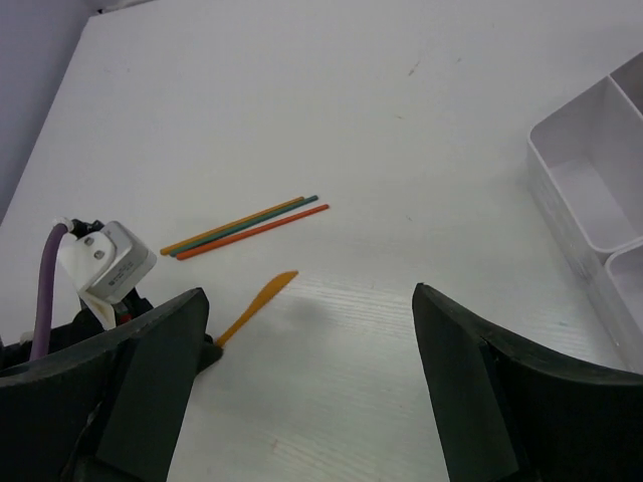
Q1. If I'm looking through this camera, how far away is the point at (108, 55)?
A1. About 64.9 cm.

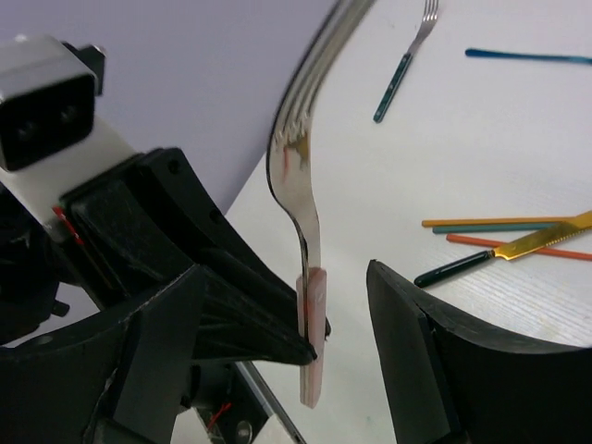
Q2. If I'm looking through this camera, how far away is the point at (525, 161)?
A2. About 36.9 cm.

